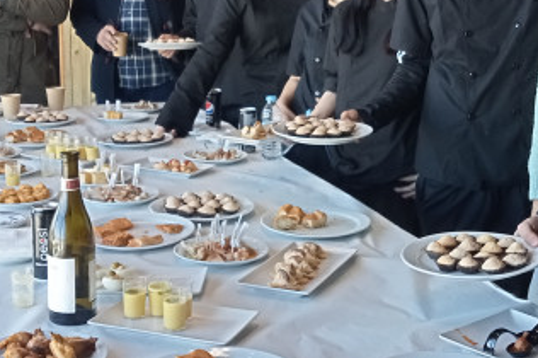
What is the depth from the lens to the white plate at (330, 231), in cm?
203.5
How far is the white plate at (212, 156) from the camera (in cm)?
272.9
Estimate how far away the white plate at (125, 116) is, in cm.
346.9
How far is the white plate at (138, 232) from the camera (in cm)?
203.1
